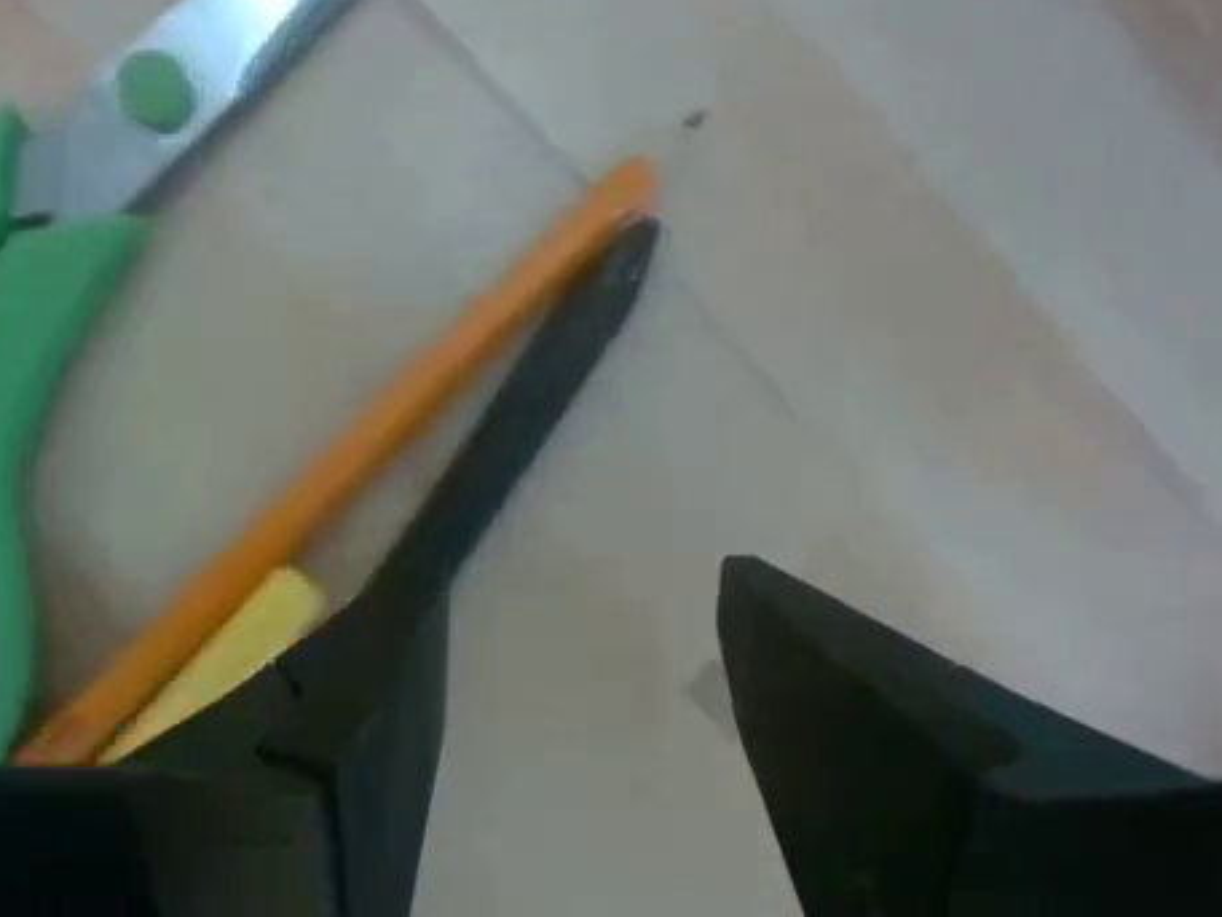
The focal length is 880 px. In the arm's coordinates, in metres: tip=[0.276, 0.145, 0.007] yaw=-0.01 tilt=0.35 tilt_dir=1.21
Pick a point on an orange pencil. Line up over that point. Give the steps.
Orange pencil: at (68, 741)
Going straight down, the gripper lands at: (553, 557)
Gap right in the picture ≈ -0.069 m
Gap up in the picture ≈ -0.023 m
Picture right, in the arm's axes = (cos(yaw), sin(yaw)) = (cos(-0.01), sin(-0.01)) = (1.000, -0.010)
Picture up, in the arm's axes = (-sin(yaw), cos(yaw)) = (0.010, 1.000)
Move = gap right × picture right + gap up × picture up = -0.069 × (1.000, -0.010) + (-0.023) × (0.010, 1.000) = (-0.069, -0.022) m
Goal = tip + move = (0.276, 0.145) + (-0.069, -0.022) = (0.207, 0.123) m
Distance to move = √((-0.069)² + (-0.022)²) = 0.072 m
Lined up already (within 0.02 m)? 0.072 ≥ 0.02, so no
